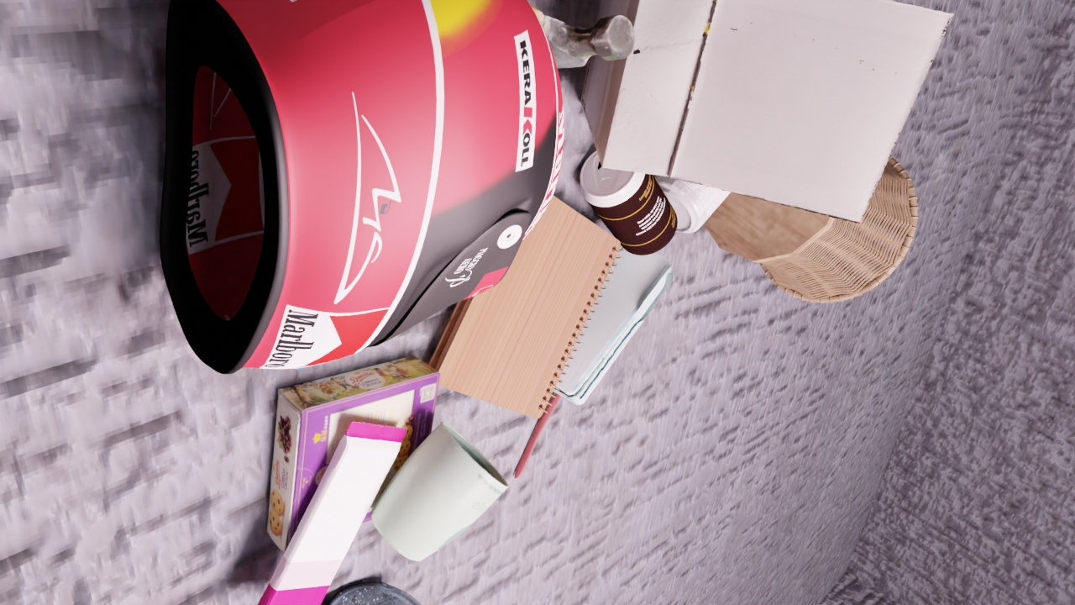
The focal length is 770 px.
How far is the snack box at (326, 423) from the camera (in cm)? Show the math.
Edges: (268, 495), (439, 376)
Actual size ≈ 18.6 cm
Size in pixels = √((439 − 268)² + (495 − 376)²) = 208 px
Depth = focal length × actual size ÷ size in pixels = 770 × 18.6 ÷ 208 = 68.9 cm
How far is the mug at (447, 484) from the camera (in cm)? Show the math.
Edges: (386, 542), (478, 450)
Actual size ≈ 12.0 cm
Size in pixels = √((478 − 386)² + (542 − 450)²) = 130 px
Depth = focal length × actual size ÷ size in pixels = 770 × 12.0 ÷ 130 = 71.1 cm
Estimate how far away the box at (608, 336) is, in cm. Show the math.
Edges: (651, 254), (578, 404)
Actual size ≈ 19.2 cm
Size in pixels = √((651 − 578)² + (404 − 254)²) = 167 px
Depth = focal length × actual size ÷ size in pixels = 770 × 19.2 ÷ 167 = 88.5 cm
